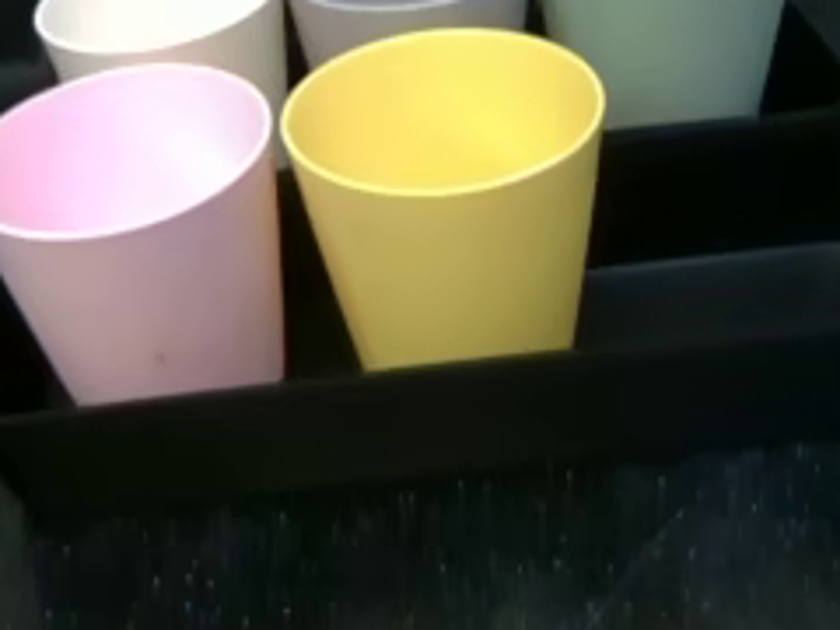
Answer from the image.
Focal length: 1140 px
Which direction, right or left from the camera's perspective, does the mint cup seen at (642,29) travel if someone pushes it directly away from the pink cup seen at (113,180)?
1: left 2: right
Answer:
2
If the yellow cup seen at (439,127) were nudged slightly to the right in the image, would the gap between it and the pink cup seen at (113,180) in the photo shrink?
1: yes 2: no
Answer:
2
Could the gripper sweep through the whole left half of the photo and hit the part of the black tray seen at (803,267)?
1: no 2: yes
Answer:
1
